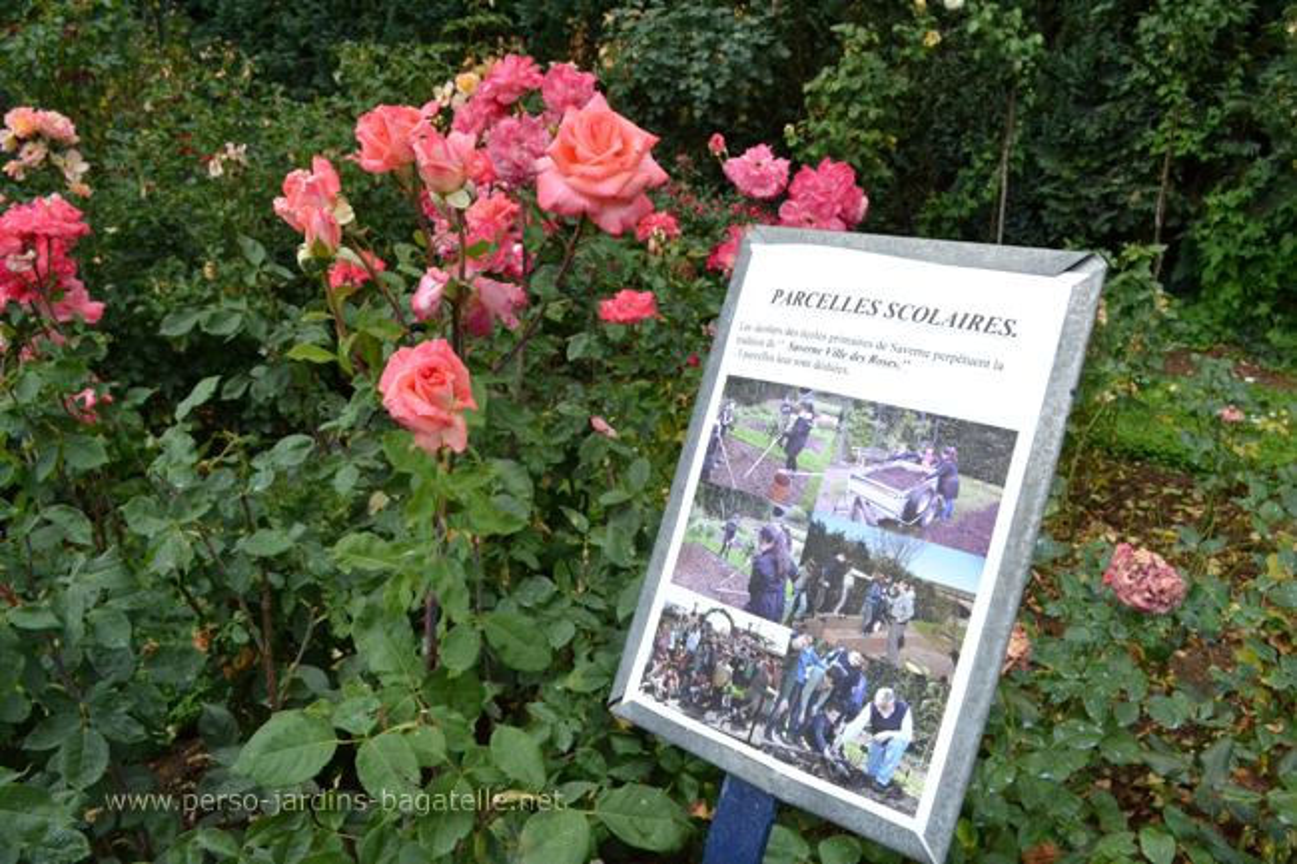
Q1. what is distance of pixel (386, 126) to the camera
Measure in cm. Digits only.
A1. 79.8

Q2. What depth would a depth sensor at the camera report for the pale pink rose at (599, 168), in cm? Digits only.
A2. 79.2

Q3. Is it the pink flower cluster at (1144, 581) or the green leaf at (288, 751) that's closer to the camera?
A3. green leaf

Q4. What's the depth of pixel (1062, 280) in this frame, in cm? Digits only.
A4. 74.0

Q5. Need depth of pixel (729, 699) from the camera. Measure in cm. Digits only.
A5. 82.0

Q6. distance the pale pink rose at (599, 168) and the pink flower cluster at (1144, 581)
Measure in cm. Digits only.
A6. 53.9

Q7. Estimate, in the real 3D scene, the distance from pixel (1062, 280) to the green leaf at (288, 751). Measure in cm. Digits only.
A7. 56.2

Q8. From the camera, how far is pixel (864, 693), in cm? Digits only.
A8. 76.4

